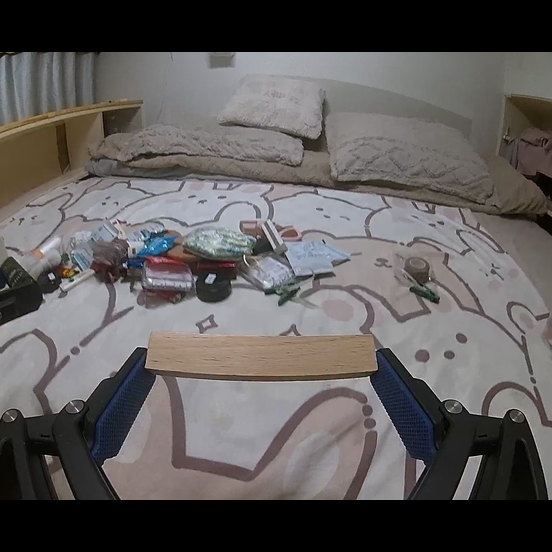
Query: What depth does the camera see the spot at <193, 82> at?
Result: 39.3 inches
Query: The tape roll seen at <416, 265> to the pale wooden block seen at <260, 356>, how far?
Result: 15.4 inches
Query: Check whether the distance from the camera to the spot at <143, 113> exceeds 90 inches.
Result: nope
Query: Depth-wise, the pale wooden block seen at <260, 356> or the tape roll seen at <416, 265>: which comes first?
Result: the pale wooden block
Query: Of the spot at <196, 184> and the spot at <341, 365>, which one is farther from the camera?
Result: the spot at <196, 184>
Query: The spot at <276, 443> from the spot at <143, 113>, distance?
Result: 59.9 inches
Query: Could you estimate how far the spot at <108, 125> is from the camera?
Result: 42.7 inches
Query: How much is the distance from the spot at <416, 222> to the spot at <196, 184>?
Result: 25.2 inches
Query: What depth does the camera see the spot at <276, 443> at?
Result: 7.5 inches
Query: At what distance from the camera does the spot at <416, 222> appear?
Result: 24.0 inches
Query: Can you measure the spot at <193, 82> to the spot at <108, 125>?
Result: 21.5 inches
